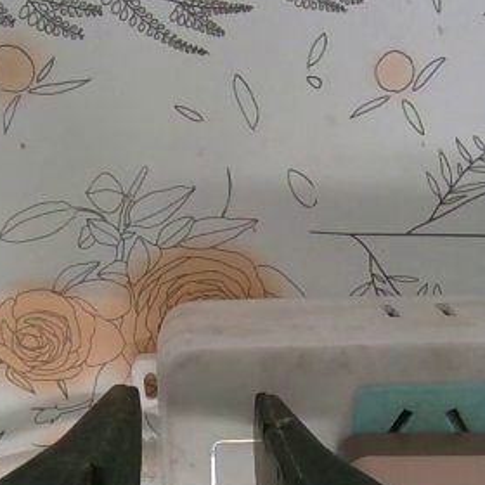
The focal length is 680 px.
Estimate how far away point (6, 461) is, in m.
0.189
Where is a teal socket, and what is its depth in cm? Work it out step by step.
Pixel: (428, 407)
Edges: (430, 385), (430, 432)
Apparent span = 432 - 385 = 47 px
Real span: about 1.1 cm
Distance = focal length * real span / apparent span = 680 * 1.1 / 47 = 15.9 cm
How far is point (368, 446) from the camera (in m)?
0.147
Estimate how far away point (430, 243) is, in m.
0.171
